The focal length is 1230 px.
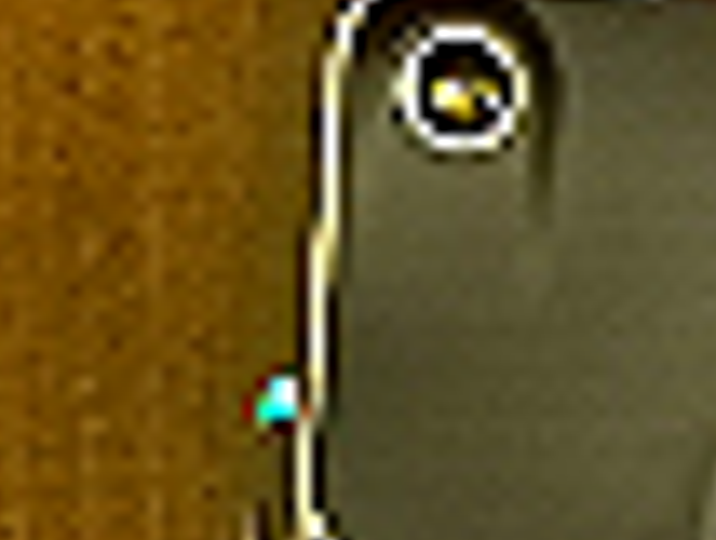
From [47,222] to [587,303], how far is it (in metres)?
0.41

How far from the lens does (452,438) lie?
54.7cm

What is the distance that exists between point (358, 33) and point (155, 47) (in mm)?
306

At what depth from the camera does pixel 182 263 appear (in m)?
0.84

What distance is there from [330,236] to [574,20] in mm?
146

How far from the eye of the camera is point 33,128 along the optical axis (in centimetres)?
82.4

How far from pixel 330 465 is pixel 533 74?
7.67 inches

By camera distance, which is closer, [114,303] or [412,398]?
[412,398]

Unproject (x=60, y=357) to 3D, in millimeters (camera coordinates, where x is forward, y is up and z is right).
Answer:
(844, -60, -191)

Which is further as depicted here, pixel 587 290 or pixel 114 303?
pixel 114 303

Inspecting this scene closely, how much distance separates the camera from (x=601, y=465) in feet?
1.81

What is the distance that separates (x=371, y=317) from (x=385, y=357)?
19 millimetres

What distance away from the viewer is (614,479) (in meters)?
0.55

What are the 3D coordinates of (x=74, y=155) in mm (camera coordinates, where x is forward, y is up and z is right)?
(828, 70, -175)

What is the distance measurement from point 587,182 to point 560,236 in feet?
0.09

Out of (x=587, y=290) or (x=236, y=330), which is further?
(x=236, y=330)

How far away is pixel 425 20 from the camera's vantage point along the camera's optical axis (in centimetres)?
54.4

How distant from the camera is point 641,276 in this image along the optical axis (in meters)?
0.55

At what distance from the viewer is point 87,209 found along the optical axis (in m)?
0.83

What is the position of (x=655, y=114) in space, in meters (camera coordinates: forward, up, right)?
(0.556, 0.071, 0.136)

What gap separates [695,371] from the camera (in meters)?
0.56
